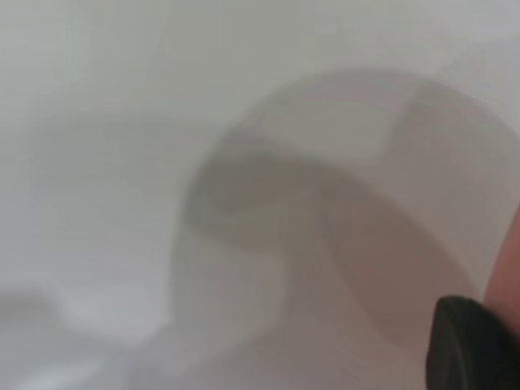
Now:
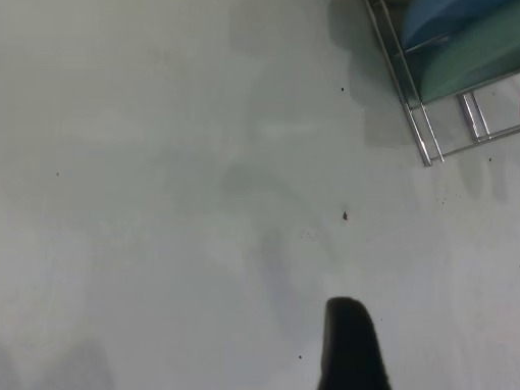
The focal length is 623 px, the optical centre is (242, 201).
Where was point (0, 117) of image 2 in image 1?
[377, 49]
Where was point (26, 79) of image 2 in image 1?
[397, 16]
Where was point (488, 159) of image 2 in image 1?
out of view
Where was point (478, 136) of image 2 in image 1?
out of view
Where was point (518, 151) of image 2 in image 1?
out of view
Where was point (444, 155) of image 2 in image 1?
out of view
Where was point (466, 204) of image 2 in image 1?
out of view
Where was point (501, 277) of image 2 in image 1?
out of view
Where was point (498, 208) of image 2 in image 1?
out of view
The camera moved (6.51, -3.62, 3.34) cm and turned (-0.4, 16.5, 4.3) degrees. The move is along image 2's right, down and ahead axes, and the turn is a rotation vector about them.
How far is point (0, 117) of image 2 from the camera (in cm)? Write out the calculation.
Same point in image 1: (377, 49)
Lens distortion: small
Without the rotation = (377, 49) rotated by (0.4, -16.5, -4.3) degrees = (184, 44)
Disparity in x = 184 − 0 = 184 px
Pixels from centre = 184 − 242 = -58 px
Depth = (focal length × move right − pixels from centre × move ahead) ÷ disparity = (623 × 6.51 − (-58) × 3.34) ÷ 184 = (4055.73 − (-193.72)) ÷ 184 = 4249.45 ÷ 184 = 23.1 cm
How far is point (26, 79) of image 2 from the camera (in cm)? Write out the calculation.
Same point in image 1: (397, 16)
Lens distortion: small
Without the rotation = (397, 16) rotated by (0.4, -16.5, -4.3) degrees = (201, 12)
Disparity in x = 201 − 26 = 175 px
Pixels from centre = 201 − 242 = -41 px
Depth = (focal length × move right − pixels from centre × move ahead) ÷ disparity = (623 × 6.51 − (-41) × 3.34) ÷ 175 = (4055.73 − (-136.94)) ÷ 175 = 4192.67 ÷ 175 = 24.0 cm
